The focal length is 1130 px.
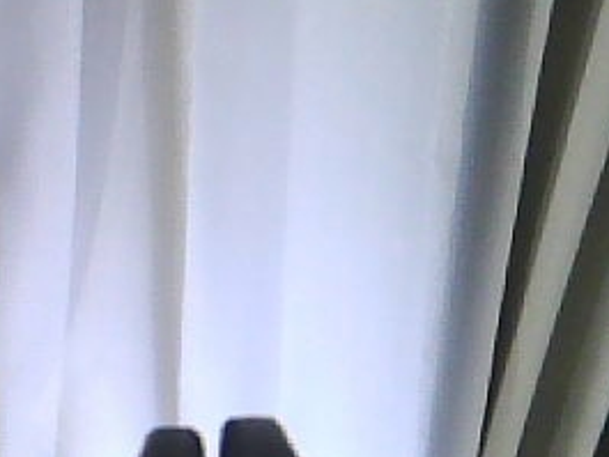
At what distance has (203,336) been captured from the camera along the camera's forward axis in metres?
0.991

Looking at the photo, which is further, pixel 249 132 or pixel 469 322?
pixel 469 322

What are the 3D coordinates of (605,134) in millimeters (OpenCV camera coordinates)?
(262, -83, 1028)

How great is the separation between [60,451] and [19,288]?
0.516 feet

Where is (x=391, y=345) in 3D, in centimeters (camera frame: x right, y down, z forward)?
(7.9, 10.7, 104.4)

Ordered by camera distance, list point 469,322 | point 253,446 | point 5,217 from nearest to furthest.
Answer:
point 253,446 < point 5,217 < point 469,322

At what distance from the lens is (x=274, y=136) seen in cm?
91.9

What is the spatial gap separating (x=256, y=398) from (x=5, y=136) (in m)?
0.329

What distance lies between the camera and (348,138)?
0.924 meters

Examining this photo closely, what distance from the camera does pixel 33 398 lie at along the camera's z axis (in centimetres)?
99.5

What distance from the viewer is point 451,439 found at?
115.4 cm

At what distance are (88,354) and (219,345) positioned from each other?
0.379 ft

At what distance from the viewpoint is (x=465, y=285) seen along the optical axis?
1.061 metres

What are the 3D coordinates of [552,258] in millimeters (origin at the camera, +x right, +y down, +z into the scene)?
(231, 28, 1093)

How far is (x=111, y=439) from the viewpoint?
1003mm

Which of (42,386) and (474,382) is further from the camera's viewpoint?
(474,382)

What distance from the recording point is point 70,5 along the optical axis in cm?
90.4

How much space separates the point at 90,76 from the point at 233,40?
13.5 centimetres

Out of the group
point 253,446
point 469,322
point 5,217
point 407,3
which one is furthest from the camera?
point 469,322

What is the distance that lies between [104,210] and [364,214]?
220 millimetres

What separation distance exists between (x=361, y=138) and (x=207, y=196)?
133 mm

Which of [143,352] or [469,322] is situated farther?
[469,322]

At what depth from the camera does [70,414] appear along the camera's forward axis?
1.001 meters
